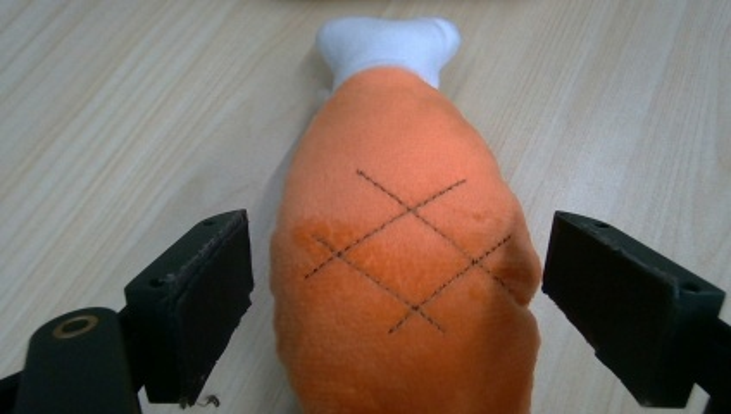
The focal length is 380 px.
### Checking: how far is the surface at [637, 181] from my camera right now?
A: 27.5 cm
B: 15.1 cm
B

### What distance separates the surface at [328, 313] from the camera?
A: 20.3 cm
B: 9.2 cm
B

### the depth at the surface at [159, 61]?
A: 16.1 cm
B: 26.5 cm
A

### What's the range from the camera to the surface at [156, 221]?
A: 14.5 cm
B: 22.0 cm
A

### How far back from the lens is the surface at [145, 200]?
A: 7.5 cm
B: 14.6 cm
B

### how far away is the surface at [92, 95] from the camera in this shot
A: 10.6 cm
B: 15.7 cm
B

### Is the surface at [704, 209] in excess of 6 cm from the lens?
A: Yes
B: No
A

